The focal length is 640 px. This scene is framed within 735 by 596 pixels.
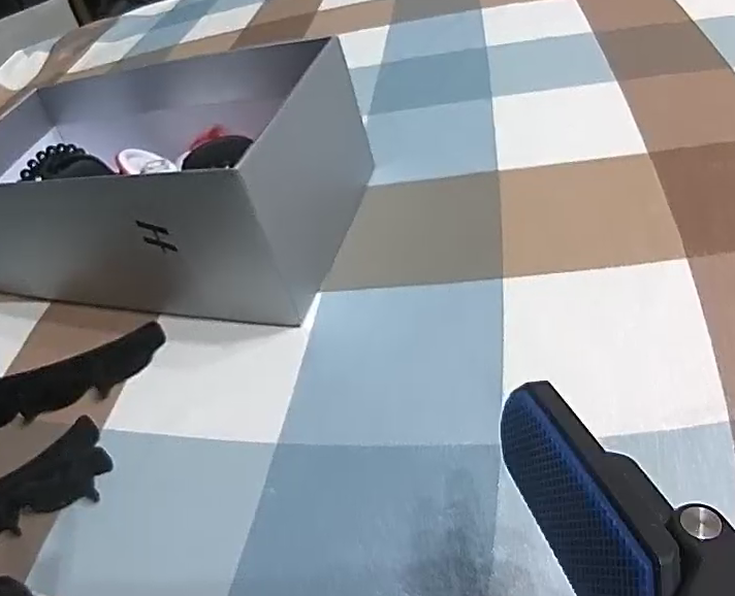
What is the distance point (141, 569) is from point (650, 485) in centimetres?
13.2

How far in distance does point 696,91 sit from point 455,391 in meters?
0.19

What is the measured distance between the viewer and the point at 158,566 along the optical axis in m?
0.16

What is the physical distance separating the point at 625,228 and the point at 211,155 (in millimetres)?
153

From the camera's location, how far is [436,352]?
19.5cm

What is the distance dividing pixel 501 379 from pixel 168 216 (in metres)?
0.11

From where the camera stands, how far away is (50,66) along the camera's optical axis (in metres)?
0.56

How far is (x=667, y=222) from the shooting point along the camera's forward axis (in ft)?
0.68

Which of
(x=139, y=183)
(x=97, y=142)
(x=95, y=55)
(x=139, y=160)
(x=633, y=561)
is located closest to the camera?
(x=633, y=561)

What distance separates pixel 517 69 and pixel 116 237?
0.717 ft

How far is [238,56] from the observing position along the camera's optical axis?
0.25m

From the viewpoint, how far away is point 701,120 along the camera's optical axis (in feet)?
0.80

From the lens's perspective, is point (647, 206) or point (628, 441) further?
point (647, 206)

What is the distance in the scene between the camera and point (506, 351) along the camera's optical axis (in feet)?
0.62

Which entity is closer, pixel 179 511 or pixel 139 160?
pixel 179 511

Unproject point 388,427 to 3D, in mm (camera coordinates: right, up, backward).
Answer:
(7, -37, -178)

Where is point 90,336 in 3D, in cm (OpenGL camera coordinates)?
(-10.8, -1.8, -23.6)

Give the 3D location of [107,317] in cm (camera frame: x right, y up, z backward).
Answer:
(-10.4, -1.0, -24.3)

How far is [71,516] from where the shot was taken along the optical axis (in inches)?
6.83

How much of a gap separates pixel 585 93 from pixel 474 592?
227mm

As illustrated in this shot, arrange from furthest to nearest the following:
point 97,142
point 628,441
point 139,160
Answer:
1. point 97,142
2. point 139,160
3. point 628,441

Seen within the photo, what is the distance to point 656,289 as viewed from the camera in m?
0.19

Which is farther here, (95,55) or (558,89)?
(95,55)
